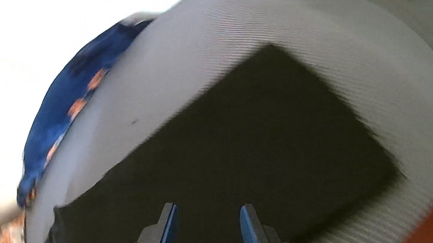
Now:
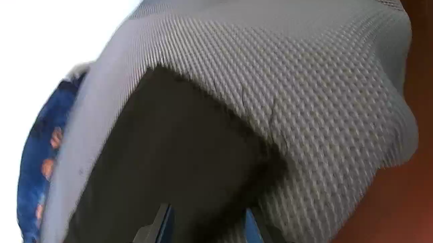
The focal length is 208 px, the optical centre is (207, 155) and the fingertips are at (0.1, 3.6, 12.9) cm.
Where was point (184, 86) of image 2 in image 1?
[306, 75]
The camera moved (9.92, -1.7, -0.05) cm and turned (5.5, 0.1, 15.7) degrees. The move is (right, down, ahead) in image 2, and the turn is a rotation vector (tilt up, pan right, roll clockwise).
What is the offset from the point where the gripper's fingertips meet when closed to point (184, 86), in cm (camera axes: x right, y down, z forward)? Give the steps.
In image 1: (306, 75)
Lens distortion: too large to triangulate
Estimated depth: about 16.9 cm
Right of the camera: about -1.9 cm
Down from the camera: about -5.9 cm
From the fingertips = (right, down, depth) - fingertips = (-1.9, -5.9, 16.9) - (0.1, 3.6, 12.9) = (-2.0, -9.5, 4.0) cm
If I closed now, would that point be between the fingertips? no
